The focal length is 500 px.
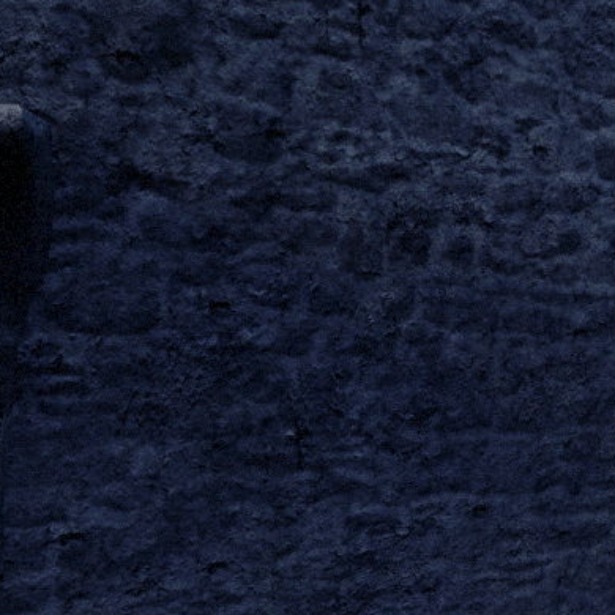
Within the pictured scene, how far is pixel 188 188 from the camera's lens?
2011mm

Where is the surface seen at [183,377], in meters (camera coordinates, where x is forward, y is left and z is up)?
(2.17, 0.50, -0.28)

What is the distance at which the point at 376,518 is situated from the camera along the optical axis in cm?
255

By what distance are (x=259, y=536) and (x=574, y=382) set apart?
5.90 feet

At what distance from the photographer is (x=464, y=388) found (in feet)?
8.33

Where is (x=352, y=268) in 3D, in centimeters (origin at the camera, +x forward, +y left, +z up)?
(226, -21, 18)

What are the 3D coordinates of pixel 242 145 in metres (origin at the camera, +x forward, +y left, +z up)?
(2.02, 0.26, 0.67)

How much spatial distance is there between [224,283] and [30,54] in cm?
108

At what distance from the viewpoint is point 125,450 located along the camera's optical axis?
2176mm

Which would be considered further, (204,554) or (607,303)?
(607,303)

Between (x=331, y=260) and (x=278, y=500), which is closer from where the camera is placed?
(x=331, y=260)

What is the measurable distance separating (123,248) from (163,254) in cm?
15

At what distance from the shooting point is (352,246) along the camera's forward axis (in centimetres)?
223

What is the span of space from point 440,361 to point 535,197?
95cm

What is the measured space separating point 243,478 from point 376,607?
1007 mm

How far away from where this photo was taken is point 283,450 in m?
2.36

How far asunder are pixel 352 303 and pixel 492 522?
146 centimetres

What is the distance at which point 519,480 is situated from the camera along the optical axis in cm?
274

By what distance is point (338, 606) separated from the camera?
2.59 meters

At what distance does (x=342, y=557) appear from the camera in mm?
2548

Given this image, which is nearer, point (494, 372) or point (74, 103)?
point (74, 103)

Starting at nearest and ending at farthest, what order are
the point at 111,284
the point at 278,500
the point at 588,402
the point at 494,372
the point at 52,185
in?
the point at 52,185 < the point at 111,284 < the point at 278,500 < the point at 494,372 < the point at 588,402

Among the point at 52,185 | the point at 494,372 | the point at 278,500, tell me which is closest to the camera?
the point at 52,185
